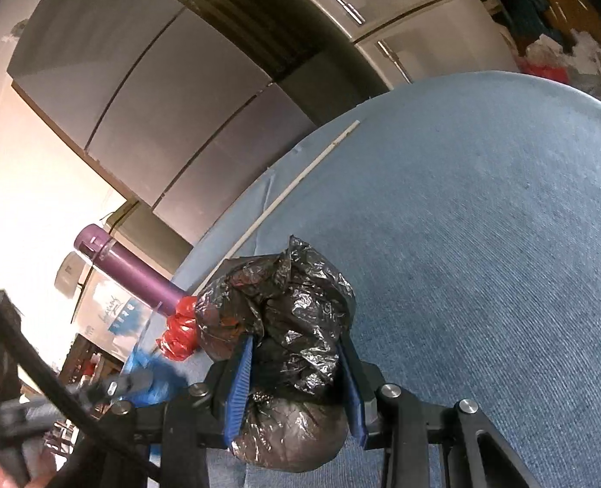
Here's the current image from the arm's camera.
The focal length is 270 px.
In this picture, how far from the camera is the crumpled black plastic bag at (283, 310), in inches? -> Approximately 4.5 inches.
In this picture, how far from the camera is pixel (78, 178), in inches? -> Approximately 52.2 inches.
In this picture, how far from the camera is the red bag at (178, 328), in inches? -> Approximately 10.1 inches.
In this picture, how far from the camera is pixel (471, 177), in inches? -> Approximately 6.7 inches.
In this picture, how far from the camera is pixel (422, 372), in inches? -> Approximately 4.3 inches.
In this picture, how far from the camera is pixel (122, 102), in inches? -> Approximately 22.3 inches.
